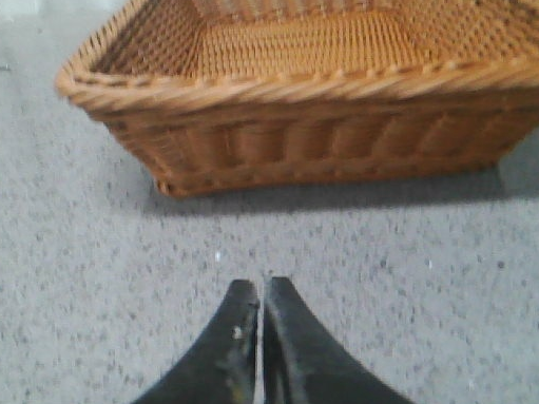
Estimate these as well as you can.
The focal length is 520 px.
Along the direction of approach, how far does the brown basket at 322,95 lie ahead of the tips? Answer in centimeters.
Around 10.6 cm
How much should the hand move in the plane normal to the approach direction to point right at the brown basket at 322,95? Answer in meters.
0.028 m to the right / 0.036 m up
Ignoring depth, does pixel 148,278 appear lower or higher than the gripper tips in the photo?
Higher
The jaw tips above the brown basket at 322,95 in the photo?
No
